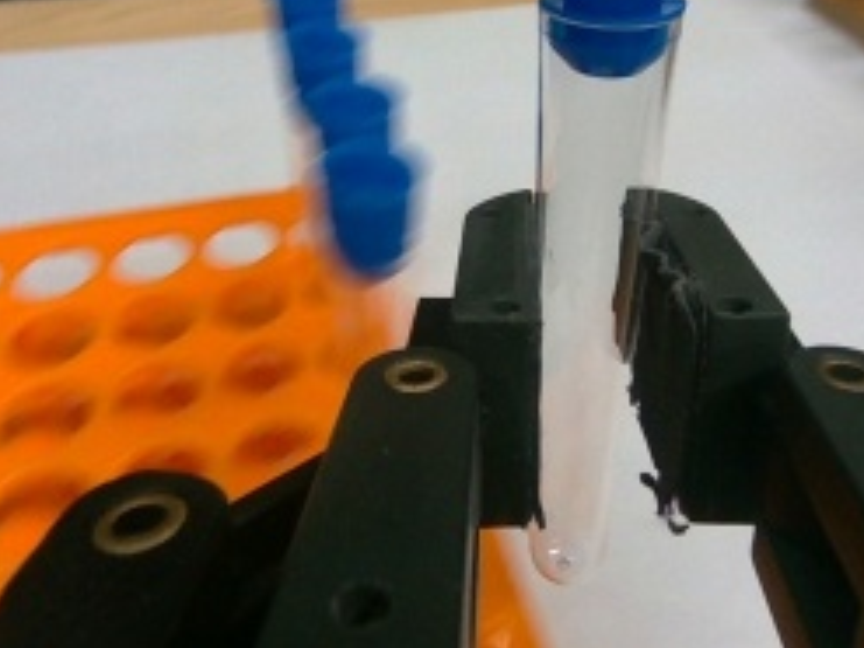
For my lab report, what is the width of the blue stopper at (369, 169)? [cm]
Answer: Around 1.2cm
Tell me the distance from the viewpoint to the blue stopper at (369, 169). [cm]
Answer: Around 11.8cm
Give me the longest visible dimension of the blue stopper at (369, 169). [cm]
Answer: Around 2.1cm
